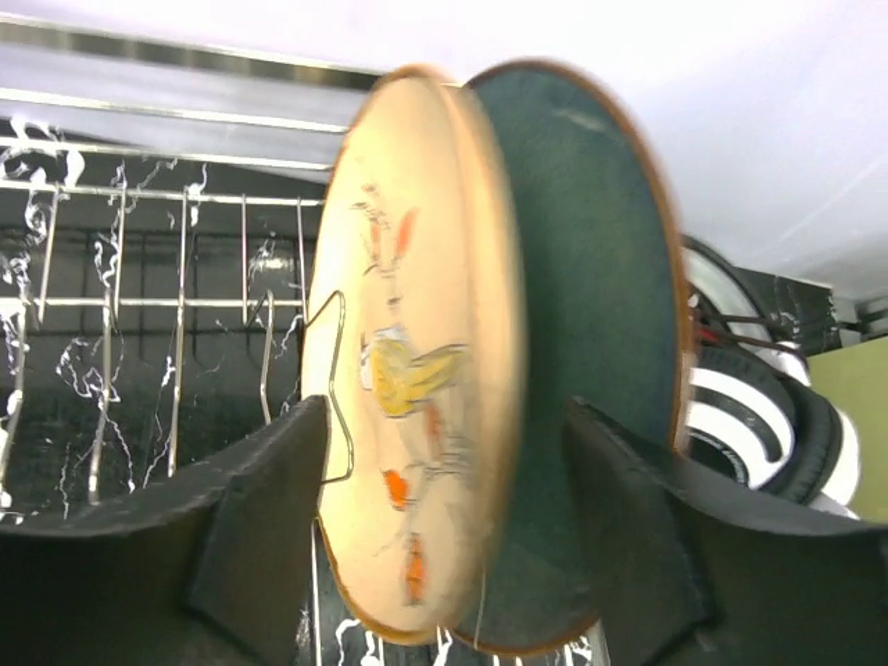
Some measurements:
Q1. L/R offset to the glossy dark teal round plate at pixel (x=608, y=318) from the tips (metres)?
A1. It's 0.042 metres right.

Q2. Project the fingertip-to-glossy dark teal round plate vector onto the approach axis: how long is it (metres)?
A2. 0.011 metres from the fingertips.

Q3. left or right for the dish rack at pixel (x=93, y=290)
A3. Left, I think.

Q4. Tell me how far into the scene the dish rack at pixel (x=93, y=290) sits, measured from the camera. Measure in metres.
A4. Its depth is about 0.286 metres.

